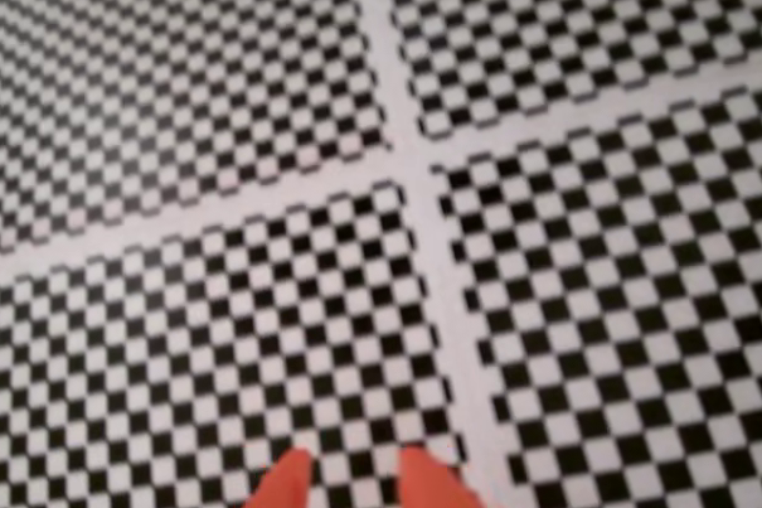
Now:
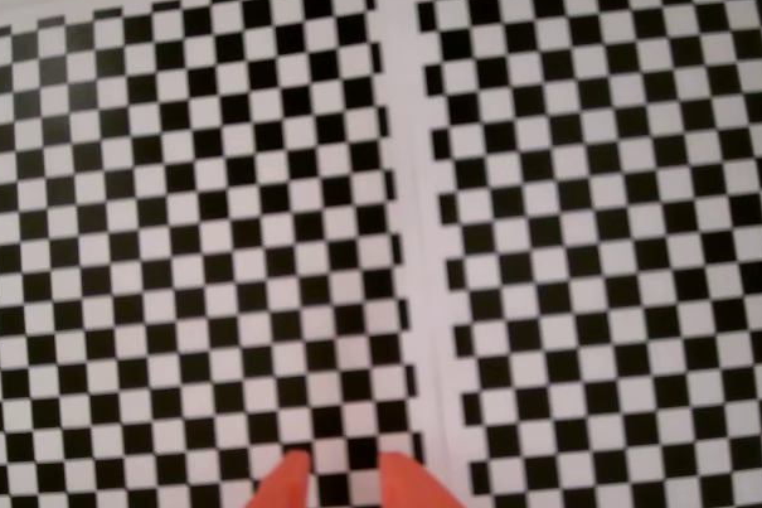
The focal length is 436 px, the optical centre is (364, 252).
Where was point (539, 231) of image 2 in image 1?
[570, 369]
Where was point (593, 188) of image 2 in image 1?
[611, 327]
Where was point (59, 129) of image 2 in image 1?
[179, 321]
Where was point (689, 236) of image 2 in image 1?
[707, 361]
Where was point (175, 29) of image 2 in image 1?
[261, 238]
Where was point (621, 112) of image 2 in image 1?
[621, 261]
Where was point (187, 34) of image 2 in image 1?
[269, 241]
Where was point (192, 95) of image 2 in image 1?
[275, 285]
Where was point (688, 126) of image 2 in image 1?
[684, 265]
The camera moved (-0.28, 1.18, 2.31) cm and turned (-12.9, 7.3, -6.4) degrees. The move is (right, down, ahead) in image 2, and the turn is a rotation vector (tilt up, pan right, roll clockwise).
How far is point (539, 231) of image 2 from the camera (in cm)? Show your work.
In image 1: (570, 369)
Lens distortion: small
Corrected for the turn = (570, 369) rotated by (12.9, -7.3, 6.4) degrees = (492, 282)
Parallax in y = 282 - 231 = 51 px
Pixels from centre = 282 - 252 = 30 px
Depth = (focal length · move down - pixels from centre · move ahead) / parallax = (436 · 1.18 - 30 · 2.31) / 51 = (514.48 - 69.3) / 51 = 445.18 / 51 = 8.7 cm
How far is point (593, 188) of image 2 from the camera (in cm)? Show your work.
In image 1: (611, 327)
Lens distortion: small
Corrected for the turn = (611, 327) rotated by (12.9, -7.3, 6.4) degrees = (535, 249)
Parallax in y = 249 - 188 = 61 px
Pixels from centre = 249 - 252 = -3 px
Depth = (focal length · move down - pixels from centre · move ahead) / parallax = (436 · 1.18 - (-3) · 2.31) / 61 = (514.48 - (-6.93)) / 61 = 521.41 / 61 = 8.5 cm
